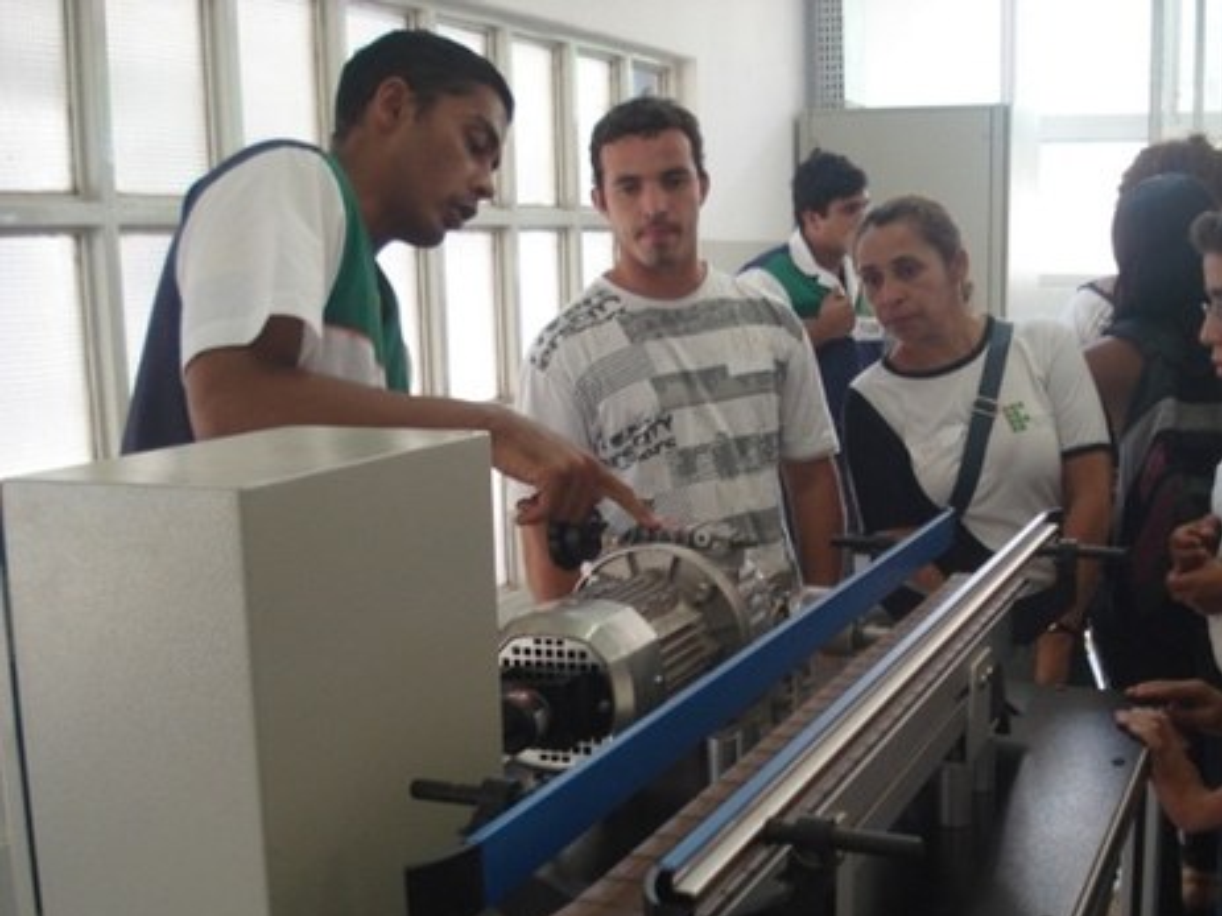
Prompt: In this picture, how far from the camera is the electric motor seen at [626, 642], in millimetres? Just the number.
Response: 2170

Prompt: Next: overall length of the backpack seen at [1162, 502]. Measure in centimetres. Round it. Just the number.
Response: 48

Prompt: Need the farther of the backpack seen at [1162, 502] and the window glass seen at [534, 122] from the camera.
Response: window glass

